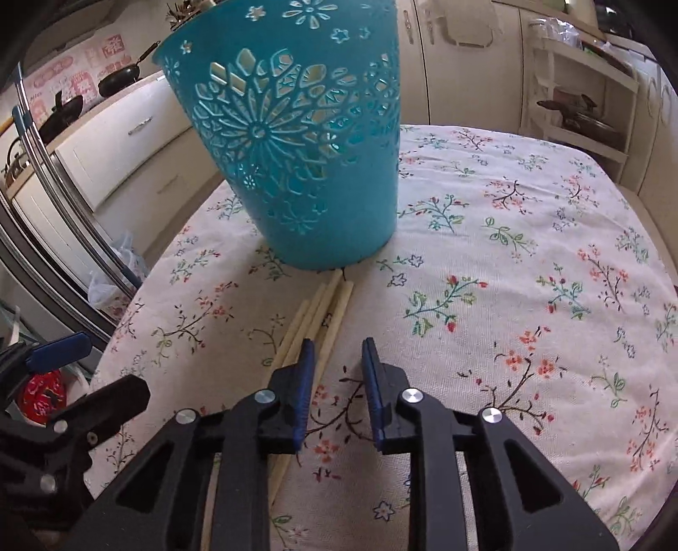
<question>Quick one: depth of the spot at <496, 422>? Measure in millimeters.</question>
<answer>60 mm.</answer>
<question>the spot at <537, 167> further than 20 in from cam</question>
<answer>Nope.</answer>
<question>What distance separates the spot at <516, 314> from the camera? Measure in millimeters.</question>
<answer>120 mm.</answer>
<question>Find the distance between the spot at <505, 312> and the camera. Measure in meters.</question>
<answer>0.123 m.</answer>
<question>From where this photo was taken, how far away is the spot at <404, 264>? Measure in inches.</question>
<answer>6.2 in.</answer>
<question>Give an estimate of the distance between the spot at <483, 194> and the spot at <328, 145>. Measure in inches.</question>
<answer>6.0 in.</answer>
